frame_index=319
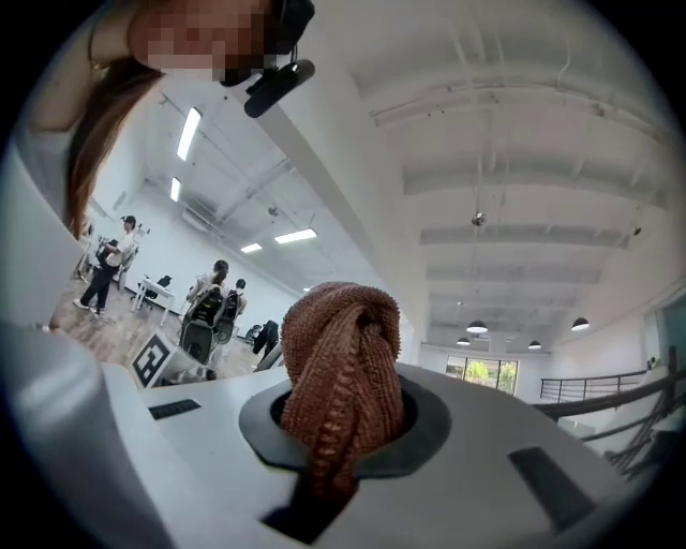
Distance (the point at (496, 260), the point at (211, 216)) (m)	8.81
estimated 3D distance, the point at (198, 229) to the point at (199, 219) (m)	0.47
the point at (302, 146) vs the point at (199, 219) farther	point at (199, 219)
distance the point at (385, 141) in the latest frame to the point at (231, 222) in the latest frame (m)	5.72
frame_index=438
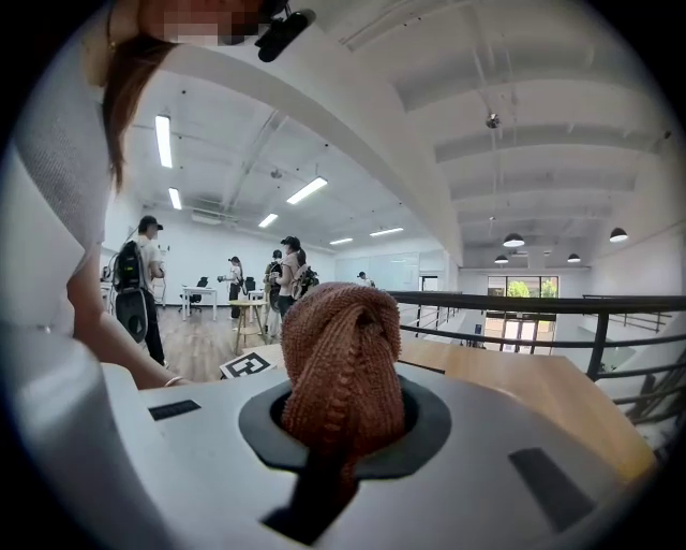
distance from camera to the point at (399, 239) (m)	6.60
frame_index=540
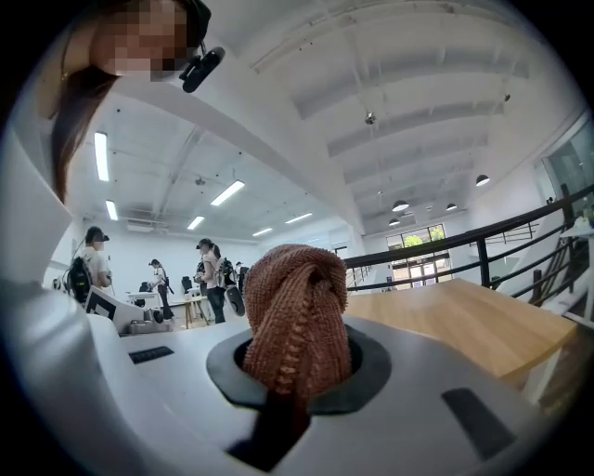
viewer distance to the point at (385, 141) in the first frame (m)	1.92
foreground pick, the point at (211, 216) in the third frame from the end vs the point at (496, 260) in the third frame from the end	point at (496, 260) in the third frame from the end
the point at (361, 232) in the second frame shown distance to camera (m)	7.13
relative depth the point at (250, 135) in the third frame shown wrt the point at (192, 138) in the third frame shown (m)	-0.94
